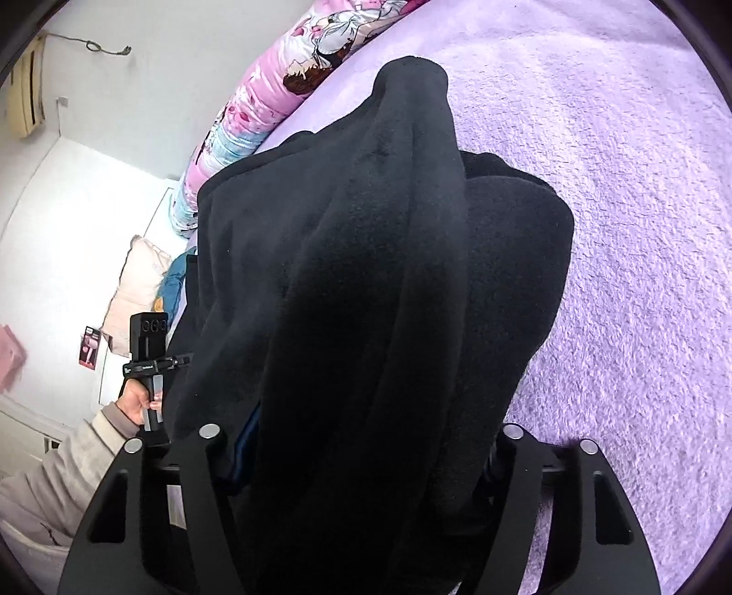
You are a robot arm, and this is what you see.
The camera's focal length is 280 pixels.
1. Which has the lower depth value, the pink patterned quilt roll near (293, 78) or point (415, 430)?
point (415, 430)
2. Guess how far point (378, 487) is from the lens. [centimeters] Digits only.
6.9
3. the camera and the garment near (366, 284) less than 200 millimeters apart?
Yes.
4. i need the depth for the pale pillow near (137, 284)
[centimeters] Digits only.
115.3
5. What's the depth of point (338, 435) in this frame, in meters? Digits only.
0.081
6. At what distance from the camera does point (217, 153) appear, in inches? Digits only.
31.1
